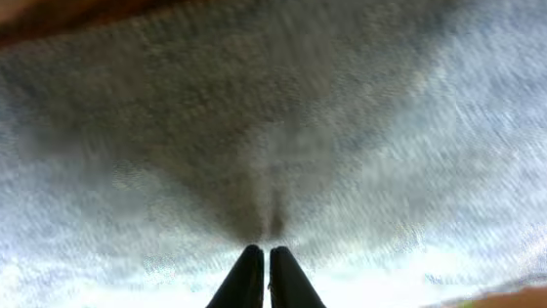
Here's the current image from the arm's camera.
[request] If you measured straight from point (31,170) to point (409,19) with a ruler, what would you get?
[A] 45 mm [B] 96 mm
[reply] [B]
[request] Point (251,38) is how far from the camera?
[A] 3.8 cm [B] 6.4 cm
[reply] [B]
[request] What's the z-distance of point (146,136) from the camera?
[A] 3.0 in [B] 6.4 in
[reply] [A]
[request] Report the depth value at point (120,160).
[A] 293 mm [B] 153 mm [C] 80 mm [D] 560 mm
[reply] [C]
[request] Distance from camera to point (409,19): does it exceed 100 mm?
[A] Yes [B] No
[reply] [B]
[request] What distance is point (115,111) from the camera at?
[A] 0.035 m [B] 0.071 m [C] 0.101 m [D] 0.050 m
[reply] [B]
